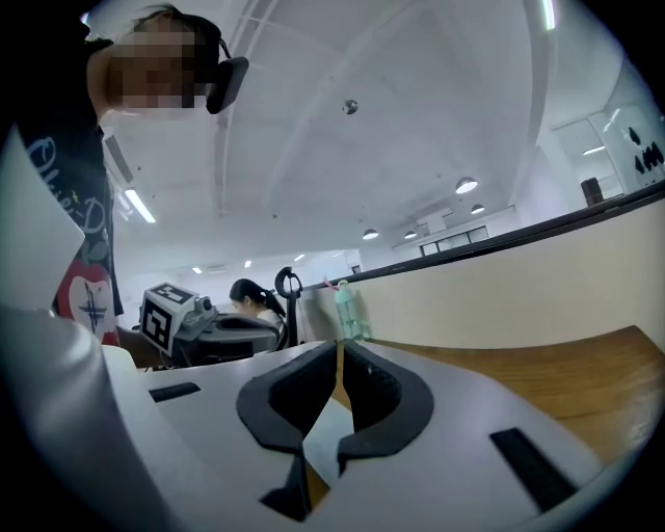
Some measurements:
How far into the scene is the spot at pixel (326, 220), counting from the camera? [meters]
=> 4.57 m
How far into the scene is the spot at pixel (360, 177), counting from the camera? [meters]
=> 3.34 m
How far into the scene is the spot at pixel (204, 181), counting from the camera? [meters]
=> 2.15 m
